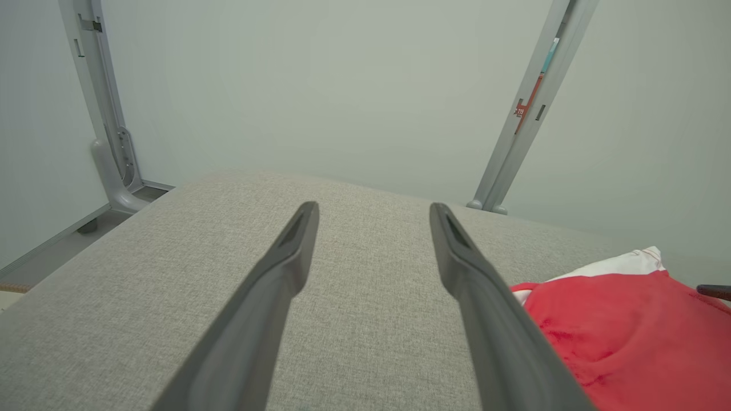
the spot at pixel (586, 341) depth value ... 7 inches.
the spot at pixel (446, 254) camera depth ... 3 inches.
the spot at pixel (200, 164) depth value ... 31 inches.
nearest to cam (the spot at pixel (90, 272)|the spot at pixel (308, 242)) ... The spot at pixel (308, 242).
the spot at pixel (446, 254)–the spot at pixel (200, 164) distance ... 34 inches.
the spot at pixel (653, 218) distance to camera ... 27 inches.
